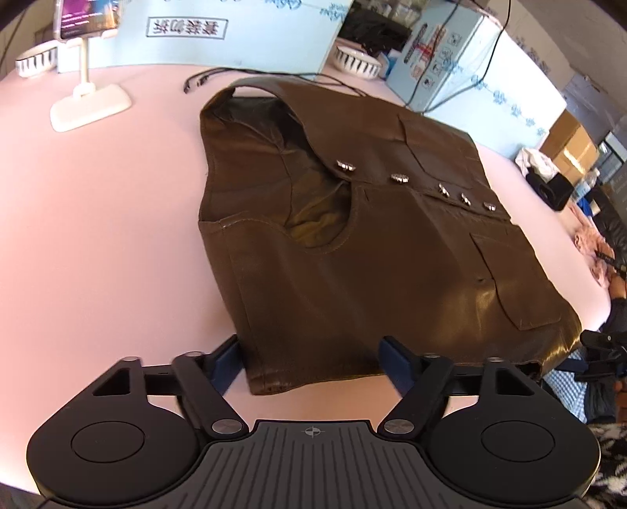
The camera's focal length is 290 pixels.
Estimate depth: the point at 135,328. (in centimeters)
14.0 cm.

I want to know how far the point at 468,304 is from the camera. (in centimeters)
21.8 cm.

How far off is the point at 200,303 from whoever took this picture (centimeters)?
16.4 cm.

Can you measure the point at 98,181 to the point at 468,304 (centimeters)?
32.0 cm.

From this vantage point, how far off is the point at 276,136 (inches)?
10.5 in.

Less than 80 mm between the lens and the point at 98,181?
No.

